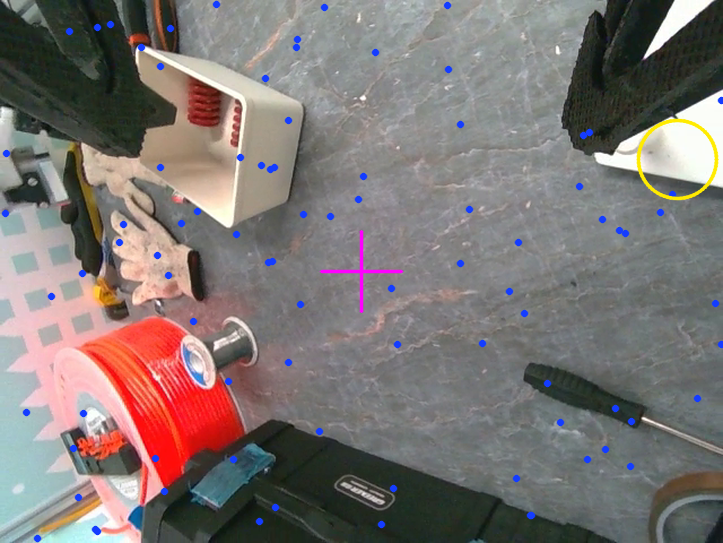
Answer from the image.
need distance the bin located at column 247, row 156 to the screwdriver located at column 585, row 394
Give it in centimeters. roughly 30.2 cm
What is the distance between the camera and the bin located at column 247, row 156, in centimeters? Estimated at 35.1 cm.
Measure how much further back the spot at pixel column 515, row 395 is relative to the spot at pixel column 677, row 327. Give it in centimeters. The gap is 8.0 cm.
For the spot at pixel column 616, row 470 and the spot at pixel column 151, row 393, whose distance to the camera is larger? The spot at pixel column 151, row 393 lies farther out.
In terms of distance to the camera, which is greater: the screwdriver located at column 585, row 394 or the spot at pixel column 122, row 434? The spot at pixel column 122, row 434 lies farther out.
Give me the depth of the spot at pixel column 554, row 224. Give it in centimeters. About 28.5 cm from the camera.
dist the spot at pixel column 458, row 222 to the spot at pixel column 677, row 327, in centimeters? The distance is about 15.0 cm.
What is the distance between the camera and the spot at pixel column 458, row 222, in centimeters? The depth is 32.5 cm.
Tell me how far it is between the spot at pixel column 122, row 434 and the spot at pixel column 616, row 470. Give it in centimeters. The distance is about 53.8 cm.
